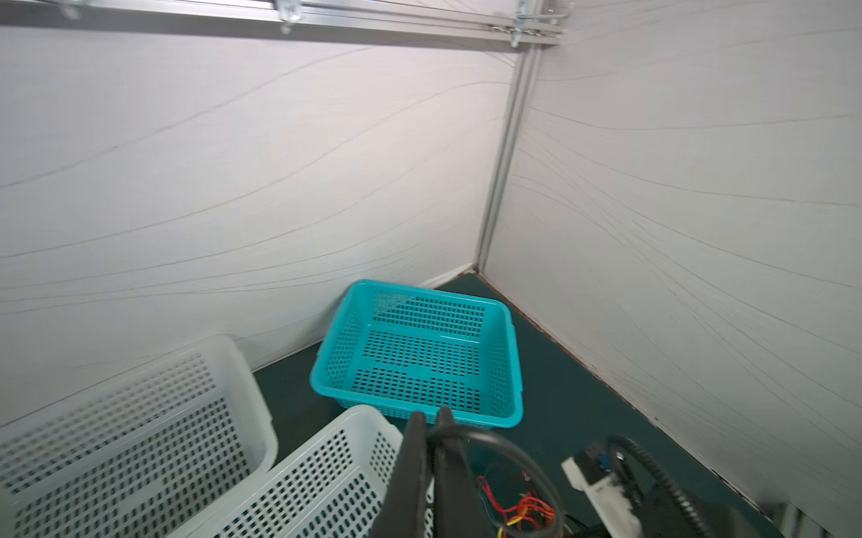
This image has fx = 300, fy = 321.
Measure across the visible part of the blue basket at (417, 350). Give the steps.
Actual span ≈ 35.7 cm
Edges: (325, 338), (519, 371)
Span in pixels = sqrt((519 - 325)^2 + (371 - 338)^2) = 197 px
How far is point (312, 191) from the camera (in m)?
0.51
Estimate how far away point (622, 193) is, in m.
0.58
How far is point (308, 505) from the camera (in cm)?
43.7
